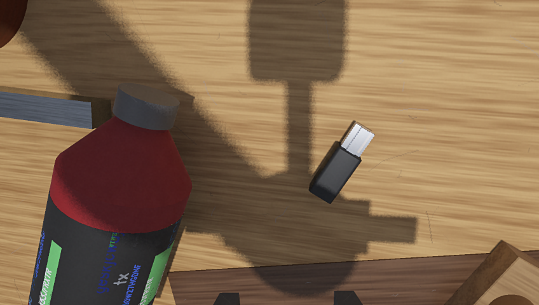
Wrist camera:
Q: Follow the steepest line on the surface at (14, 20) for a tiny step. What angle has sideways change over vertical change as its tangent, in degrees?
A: roughly 1 deg
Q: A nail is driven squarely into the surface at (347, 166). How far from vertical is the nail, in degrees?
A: roughly 0 deg
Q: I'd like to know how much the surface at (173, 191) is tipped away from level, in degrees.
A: roughly 77 deg
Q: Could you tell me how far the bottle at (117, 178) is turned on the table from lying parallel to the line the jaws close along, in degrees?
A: roughly 66 deg
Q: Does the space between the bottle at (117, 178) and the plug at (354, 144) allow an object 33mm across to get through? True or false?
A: true
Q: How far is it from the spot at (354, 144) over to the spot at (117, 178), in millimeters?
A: roughly 120mm
